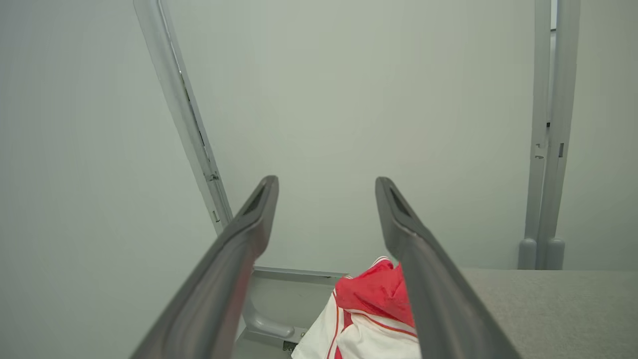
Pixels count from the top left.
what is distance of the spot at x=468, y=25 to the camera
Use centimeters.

approx. 51.7 cm

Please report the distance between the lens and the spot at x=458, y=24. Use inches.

approx. 20.6 in

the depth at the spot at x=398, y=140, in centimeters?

approx. 65.1 cm

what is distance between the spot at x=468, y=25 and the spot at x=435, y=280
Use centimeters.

approx. 64.3 cm

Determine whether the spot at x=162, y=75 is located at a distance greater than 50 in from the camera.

no

